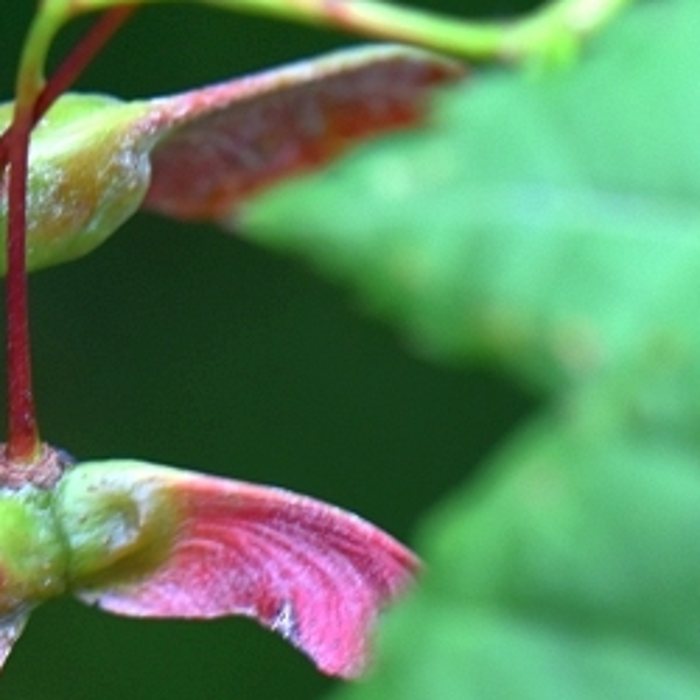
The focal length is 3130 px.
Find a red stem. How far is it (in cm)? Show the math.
Location: (15, 219)
Edge pixels: (9, 455), (105, 12)
Span in pixels = sqrt((105 - 9)^2 + (455 - 12)^2) = 453 px
True span: about 1.3 cm
Distance = focal length * true span / span in pixels = 3130 * 1.3 / 453 = 9.0 cm
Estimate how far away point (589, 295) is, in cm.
7.1
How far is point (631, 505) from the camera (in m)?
0.071
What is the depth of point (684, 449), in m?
0.071
